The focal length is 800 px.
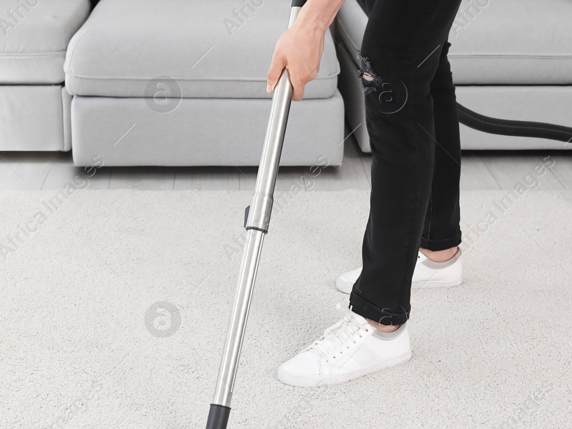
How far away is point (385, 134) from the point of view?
1277 mm

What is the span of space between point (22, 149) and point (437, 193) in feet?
4.23

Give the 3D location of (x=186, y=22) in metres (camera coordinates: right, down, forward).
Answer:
(-0.27, -0.53, 2.20)

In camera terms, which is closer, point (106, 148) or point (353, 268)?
point (353, 268)

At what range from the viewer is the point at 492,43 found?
7.53 ft

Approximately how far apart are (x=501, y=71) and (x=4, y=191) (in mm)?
1439

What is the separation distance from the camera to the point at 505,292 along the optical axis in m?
1.72

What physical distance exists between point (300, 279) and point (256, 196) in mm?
634

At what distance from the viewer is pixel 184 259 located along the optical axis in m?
1.83

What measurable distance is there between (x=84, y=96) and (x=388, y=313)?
47.5 inches

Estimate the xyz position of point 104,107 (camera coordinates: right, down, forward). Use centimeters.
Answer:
(-50, -29, 218)

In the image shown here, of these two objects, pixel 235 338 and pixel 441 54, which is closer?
pixel 235 338

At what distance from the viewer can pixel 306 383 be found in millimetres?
1386

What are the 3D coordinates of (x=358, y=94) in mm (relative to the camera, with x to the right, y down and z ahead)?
(216, -357, 2381)

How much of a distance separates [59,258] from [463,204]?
1048 millimetres

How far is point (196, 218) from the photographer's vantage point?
6.71 feet

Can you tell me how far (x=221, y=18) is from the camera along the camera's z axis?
2.23m

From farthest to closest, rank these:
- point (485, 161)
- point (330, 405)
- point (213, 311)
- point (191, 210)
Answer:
point (485, 161)
point (191, 210)
point (213, 311)
point (330, 405)

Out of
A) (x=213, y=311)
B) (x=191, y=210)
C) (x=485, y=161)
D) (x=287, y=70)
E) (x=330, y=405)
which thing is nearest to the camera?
(x=287, y=70)

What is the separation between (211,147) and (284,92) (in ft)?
3.73

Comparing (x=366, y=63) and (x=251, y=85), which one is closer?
(x=366, y=63)

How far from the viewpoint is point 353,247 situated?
6.26 feet

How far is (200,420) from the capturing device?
1.29 metres
